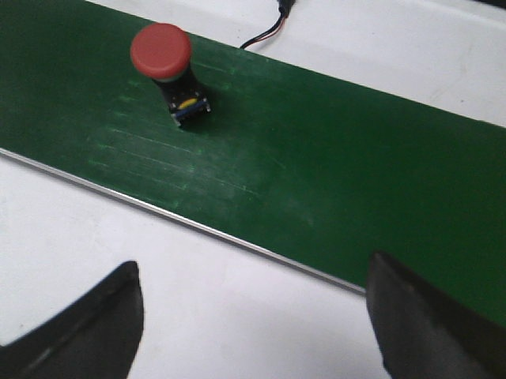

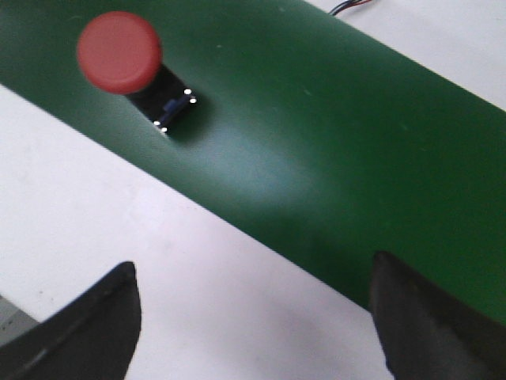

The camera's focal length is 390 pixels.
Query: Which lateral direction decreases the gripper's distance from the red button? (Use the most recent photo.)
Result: left
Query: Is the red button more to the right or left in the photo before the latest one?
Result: left
